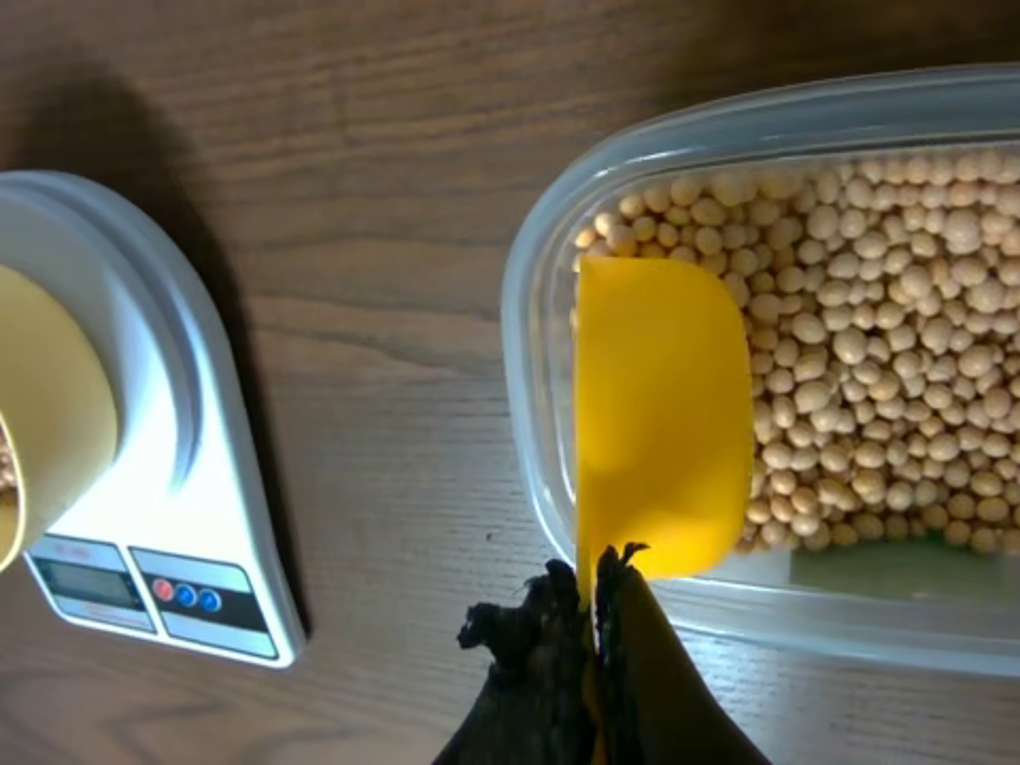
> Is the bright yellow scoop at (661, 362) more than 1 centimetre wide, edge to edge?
Yes.
